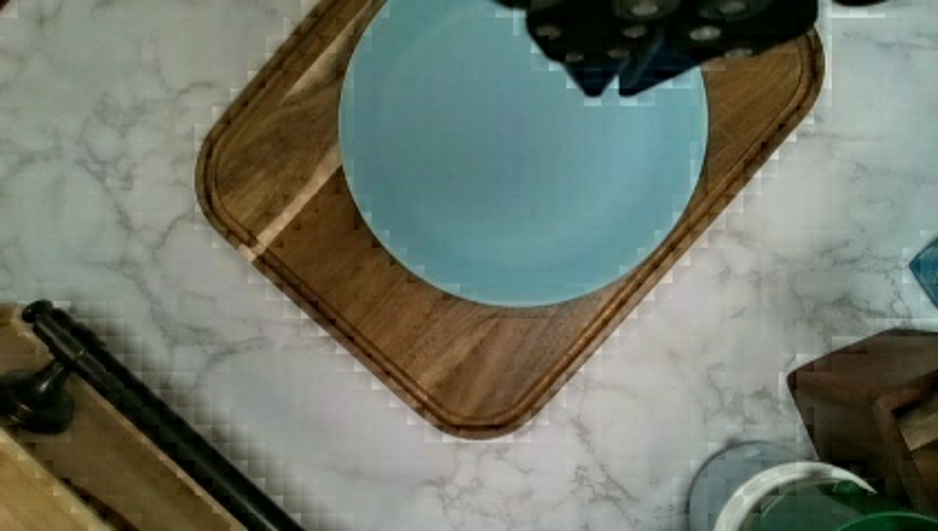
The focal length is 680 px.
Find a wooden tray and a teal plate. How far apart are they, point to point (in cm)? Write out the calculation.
Wooden tray: pixel (476, 361), depth ≈ 48.8 cm
Teal plate: pixel (523, 182), depth ≈ 47.9 cm
Offset across the image ≈ 13.2 cm
Depth offset = 48.8 − 47.9 = 0.9 cm
Straight-line distance = √(offset across the image² + depth offset²) = √(13.2² + 0.9²) = 13.2 cm
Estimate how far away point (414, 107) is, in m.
0.484
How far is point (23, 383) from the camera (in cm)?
40.8
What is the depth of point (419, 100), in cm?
48.4
